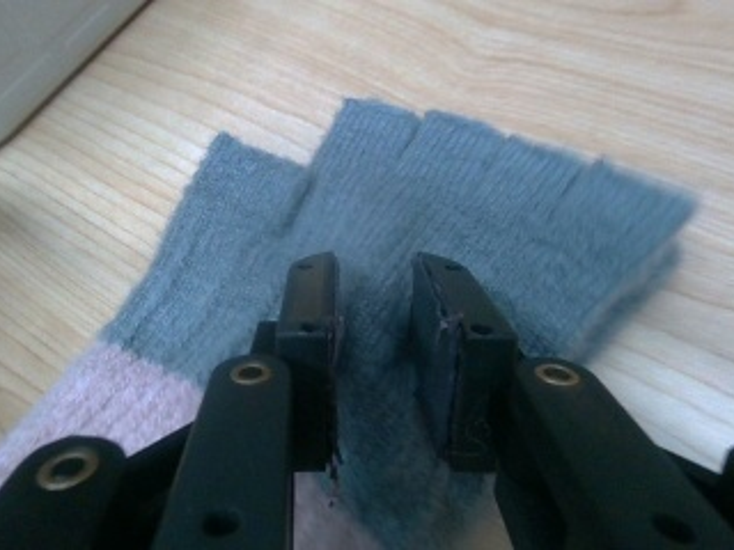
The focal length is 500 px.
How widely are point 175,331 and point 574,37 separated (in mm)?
160

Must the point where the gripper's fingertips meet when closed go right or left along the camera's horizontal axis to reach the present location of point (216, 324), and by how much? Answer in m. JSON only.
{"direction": "left", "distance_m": 0.032}

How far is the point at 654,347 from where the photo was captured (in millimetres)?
127

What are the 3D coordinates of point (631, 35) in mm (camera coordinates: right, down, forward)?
(87, -79, 171)

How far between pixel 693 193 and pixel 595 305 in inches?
2.68

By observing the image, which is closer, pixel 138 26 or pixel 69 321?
pixel 69 321

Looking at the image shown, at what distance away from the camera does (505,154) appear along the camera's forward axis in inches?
4.48

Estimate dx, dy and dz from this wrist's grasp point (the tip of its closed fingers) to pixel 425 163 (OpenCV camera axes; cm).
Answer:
(1.5, -3.3, 0.9)

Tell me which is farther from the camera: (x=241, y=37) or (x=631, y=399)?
(x=241, y=37)

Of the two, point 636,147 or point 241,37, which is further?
point 241,37

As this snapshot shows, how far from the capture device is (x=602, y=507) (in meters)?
0.050

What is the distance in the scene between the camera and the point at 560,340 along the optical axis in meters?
0.100

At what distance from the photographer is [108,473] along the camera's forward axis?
5.4 cm

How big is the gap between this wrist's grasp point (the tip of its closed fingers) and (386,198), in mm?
28

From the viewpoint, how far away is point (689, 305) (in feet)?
0.428

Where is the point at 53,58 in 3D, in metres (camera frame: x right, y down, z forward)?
(-0.119, -0.083, 0.179)

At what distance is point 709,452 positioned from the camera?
0.116 meters

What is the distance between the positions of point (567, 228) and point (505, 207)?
13mm

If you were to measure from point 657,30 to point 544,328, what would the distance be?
0.130m

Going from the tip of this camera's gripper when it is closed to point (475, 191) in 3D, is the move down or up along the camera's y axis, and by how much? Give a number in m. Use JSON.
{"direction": "up", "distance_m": 0.025}

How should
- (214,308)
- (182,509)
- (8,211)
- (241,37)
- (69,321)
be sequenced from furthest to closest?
1. (241,37)
2. (8,211)
3. (69,321)
4. (214,308)
5. (182,509)

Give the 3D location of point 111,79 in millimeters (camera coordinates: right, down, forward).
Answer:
(-102, -78, 190)

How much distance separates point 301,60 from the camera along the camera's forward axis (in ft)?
0.600

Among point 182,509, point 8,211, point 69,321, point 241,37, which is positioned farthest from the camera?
point 241,37

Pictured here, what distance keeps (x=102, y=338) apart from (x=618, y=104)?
167 mm

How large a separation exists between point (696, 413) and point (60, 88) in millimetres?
237

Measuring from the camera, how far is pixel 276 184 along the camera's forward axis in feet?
0.428
